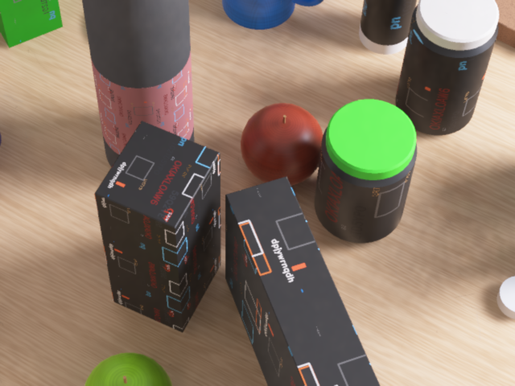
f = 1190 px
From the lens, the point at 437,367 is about 106.0 centimetres away.
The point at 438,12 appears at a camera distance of 108.2 centimetres.
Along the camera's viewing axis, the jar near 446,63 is 108.9 centimetres out.
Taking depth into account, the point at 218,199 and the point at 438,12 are 27.1 centimetres apart.
